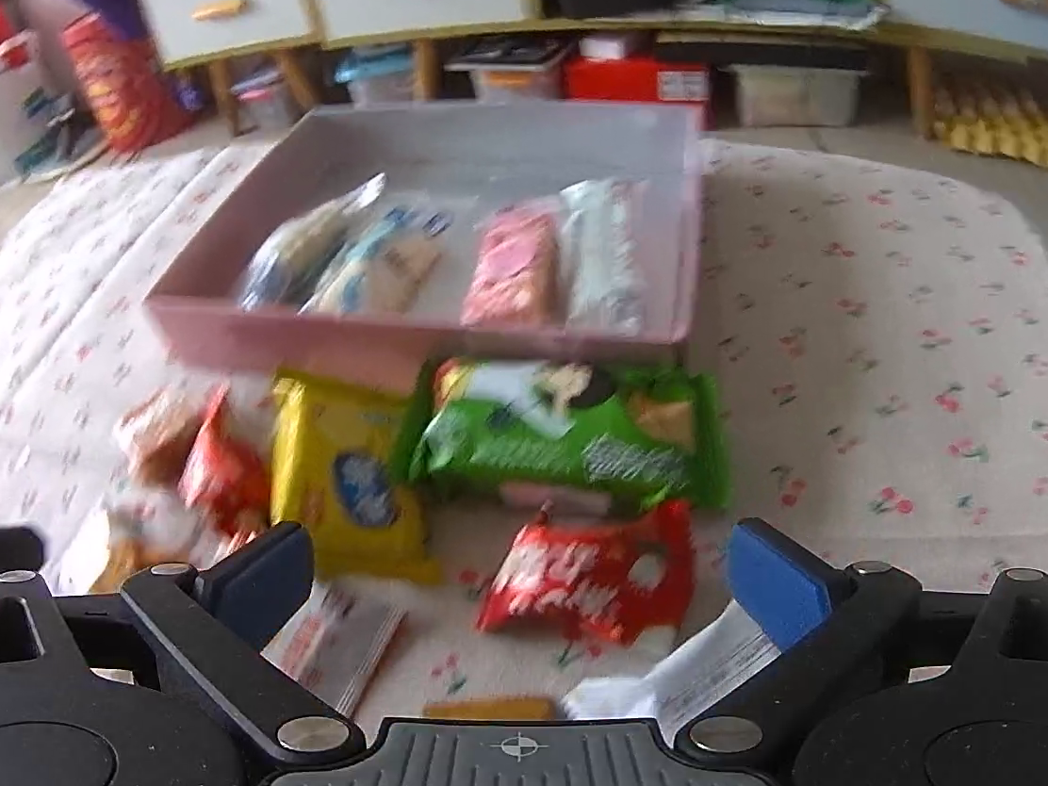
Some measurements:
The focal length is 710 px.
Question: What distance separates the green pack at pixel (632, 433) from the camera?
Answer: 229 millimeters

Question: Which is at less depth: the yellow pack at pixel (329, 467) or the pink box?
Answer: the yellow pack

Question: The green pack at pixel (632, 433) — real length?
Answer: 117 millimeters

Question: Distance between the yellow pack at pixel (329, 467) and the green pack at pixel (632, 433) please
Answer: 107 millimeters

